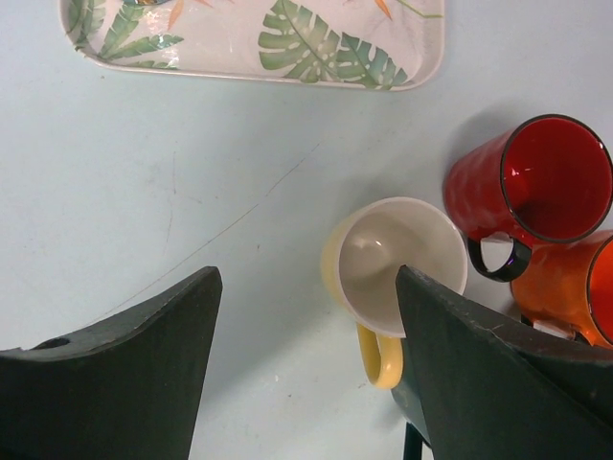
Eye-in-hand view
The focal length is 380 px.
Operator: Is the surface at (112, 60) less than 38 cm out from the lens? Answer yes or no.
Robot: Yes.
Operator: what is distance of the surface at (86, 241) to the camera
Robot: 28.5 cm.
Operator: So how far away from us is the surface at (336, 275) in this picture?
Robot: 20.8 cm.
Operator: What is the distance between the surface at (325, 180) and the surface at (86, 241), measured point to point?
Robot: 19.3 cm.
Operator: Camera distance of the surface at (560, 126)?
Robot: 25.8 cm.
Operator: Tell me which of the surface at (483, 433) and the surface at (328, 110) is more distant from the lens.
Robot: The surface at (328, 110).
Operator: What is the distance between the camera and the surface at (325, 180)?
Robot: 31.4 cm.
